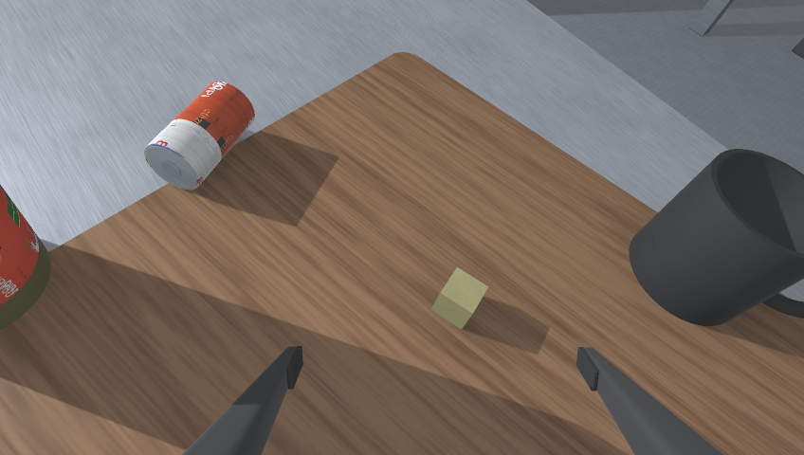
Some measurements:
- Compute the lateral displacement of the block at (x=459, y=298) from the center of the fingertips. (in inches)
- Centering the tool tip on the block at (x=459, y=298) calls for a sideways translation of 0.6 inches to the right.
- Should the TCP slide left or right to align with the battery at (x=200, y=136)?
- With the gripper as reference, the battery at (x=200, y=136) sits to the left.
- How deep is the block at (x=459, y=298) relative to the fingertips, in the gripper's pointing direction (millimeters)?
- Looking down the gripper's axis, the fingertips are behind the block at (x=459, y=298) by 67 millimeters.
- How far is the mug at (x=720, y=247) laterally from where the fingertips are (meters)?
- The lateral move that lines the hand up with the mug at (x=720, y=247) is 0.152 meters to the right.
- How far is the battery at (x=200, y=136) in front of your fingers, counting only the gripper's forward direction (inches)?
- The remaining forward travel before the fingers are even with the battery at (x=200, y=136) is 4.0 inches.
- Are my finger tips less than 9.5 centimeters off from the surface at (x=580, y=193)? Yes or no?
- no
